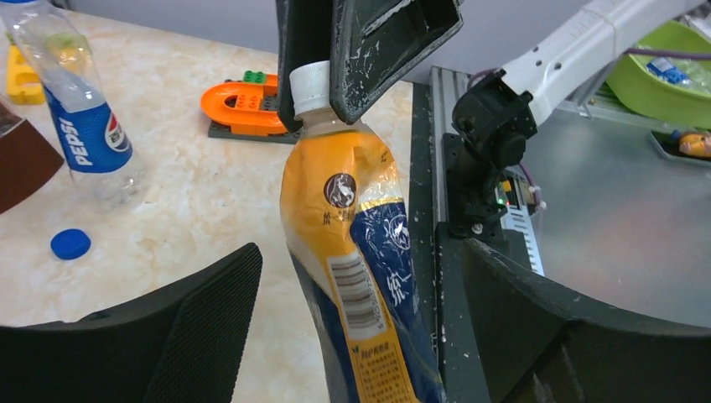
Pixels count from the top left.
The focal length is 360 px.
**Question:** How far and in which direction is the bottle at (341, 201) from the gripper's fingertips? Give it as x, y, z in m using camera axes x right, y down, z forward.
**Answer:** (-0.007, -0.020, -0.014)

